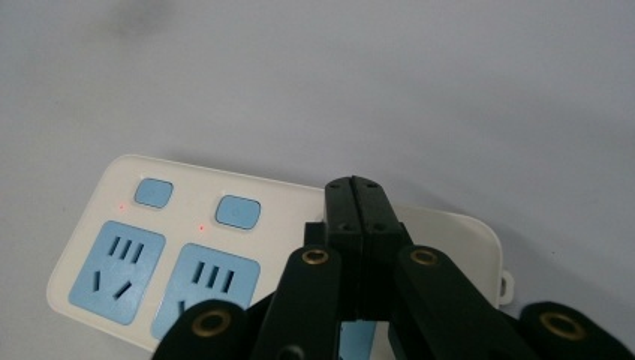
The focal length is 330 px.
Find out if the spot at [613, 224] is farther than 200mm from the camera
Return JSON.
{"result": false}

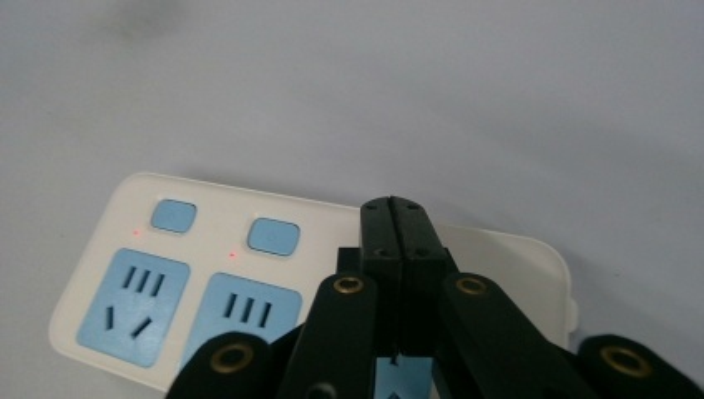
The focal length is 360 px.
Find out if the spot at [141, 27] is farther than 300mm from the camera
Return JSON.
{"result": false}

